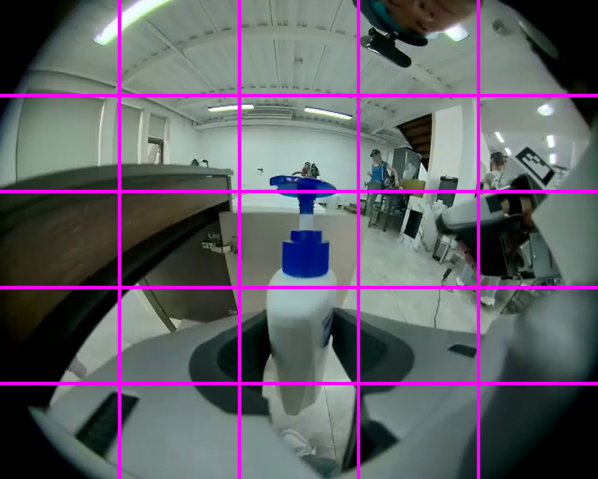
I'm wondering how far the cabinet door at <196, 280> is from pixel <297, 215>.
1.2 ft
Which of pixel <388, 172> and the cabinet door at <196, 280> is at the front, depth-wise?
the cabinet door at <196, 280>
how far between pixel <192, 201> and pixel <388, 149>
20.4 ft
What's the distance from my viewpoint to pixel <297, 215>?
1.0 ft
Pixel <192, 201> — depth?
0.5 ft
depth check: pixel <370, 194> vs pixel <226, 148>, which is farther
pixel <226, 148>
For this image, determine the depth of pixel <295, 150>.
13.5 ft
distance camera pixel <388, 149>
13.6 ft
